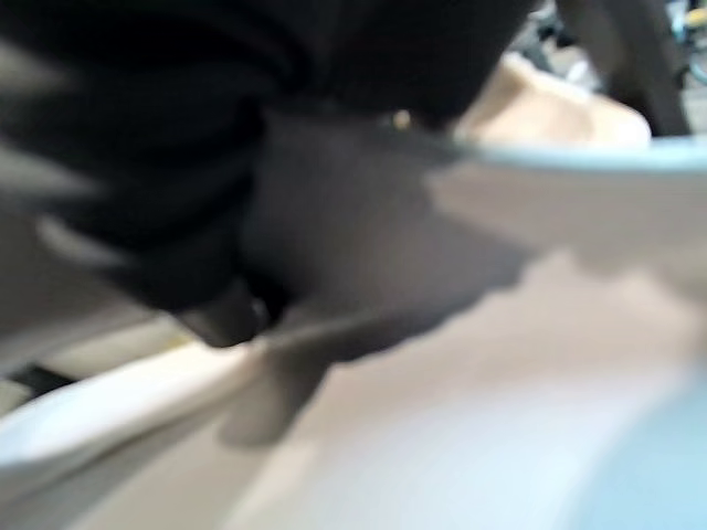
The distance between the lens and pixel (465, 298) is 10.4 centimetres.
Along the camera's viewing axis, pixel (215, 228) is 7.2 centimetres out.
The distance from the camera to pixel (678, 179) is 7.9 centimetres.
The distance from pixel (215, 228) to pixel (686, 190) is 10.7 centimetres.
From pixel (465, 298) to pixel (678, 179) it is 5.5 centimetres.
Pixel (686, 190) appears at a camera distance of 8.0 centimetres.
